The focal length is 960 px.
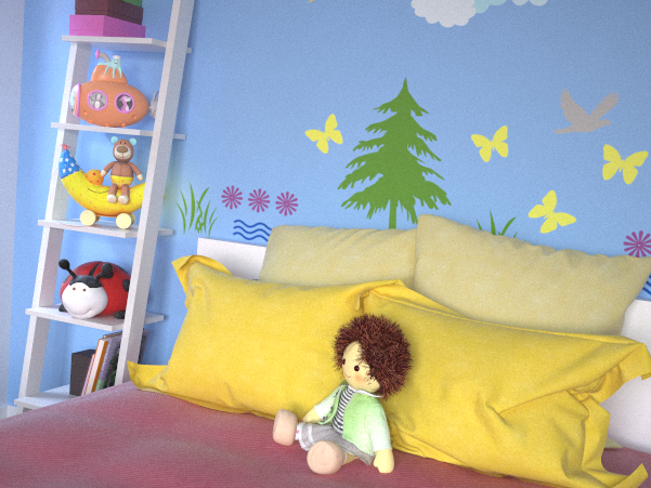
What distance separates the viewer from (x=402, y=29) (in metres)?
2.80

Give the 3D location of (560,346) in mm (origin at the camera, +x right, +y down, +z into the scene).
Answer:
(495, 219, 2059)

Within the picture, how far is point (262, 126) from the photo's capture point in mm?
2992

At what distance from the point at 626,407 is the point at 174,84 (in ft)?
5.24

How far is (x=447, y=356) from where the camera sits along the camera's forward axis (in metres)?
2.07

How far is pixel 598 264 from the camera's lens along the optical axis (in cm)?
241

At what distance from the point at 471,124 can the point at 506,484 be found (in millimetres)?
1117

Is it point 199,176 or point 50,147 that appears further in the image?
point 50,147

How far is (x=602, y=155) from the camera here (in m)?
2.60

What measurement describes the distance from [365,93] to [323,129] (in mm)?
165

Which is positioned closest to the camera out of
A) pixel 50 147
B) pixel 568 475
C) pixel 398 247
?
pixel 568 475

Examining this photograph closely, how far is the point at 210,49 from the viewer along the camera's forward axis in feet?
10.0

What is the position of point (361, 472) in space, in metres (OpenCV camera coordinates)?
(0.07, 0.47, 1.95)

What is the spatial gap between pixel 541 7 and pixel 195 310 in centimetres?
122

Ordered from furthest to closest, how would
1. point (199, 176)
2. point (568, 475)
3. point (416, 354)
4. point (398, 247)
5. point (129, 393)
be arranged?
1. point (199, 176)
2. point (398, 247)
3. point (129, 393)
4. point (416, 354)
5. point (568, 475)

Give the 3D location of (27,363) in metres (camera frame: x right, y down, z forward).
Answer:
(-0.96, 0.38, 3.02)

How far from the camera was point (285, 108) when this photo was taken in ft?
9.70

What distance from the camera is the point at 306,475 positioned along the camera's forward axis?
1.91 metres

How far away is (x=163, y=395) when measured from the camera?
7.74 feet

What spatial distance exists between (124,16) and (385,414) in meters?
1.68

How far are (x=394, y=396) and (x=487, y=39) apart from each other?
3.60ft

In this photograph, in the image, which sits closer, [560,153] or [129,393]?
[129,393]

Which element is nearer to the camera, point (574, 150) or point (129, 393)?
point (129, 393)
